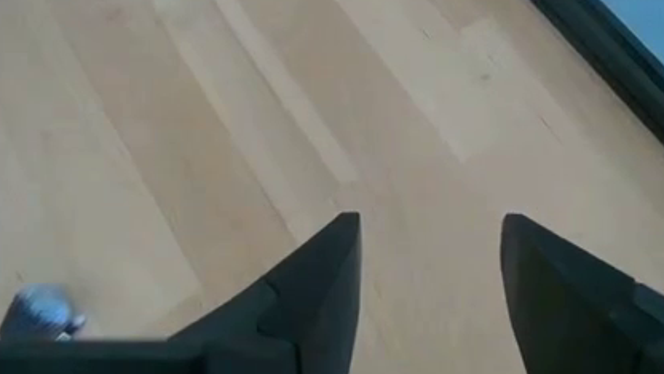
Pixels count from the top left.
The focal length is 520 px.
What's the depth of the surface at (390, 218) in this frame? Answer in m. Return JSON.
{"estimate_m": 0.268}
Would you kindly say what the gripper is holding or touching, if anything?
The gripper does not appear to be holding anything between its open fingers.
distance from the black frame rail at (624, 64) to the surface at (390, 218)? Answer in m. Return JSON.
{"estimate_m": 0.164}
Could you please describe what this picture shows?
Two dark gripper fingers are open above a light wooden surface, with a blurry shiny bluish-grey object at the lower left and a dark-edged item with a pale blue area at the upper right.
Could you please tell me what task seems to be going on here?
Unclear; possibly moving over a tabletop
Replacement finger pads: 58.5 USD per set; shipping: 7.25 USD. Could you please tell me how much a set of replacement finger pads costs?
A set of replacement finger pads costs 58.5 USD.
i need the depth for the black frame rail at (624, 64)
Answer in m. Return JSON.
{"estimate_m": 0.284}
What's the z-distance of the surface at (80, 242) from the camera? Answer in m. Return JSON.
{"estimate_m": 0.266}
